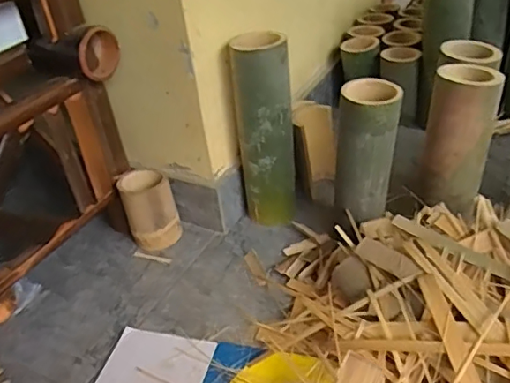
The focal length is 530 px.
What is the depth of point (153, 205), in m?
0.905
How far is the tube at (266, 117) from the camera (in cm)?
91.2
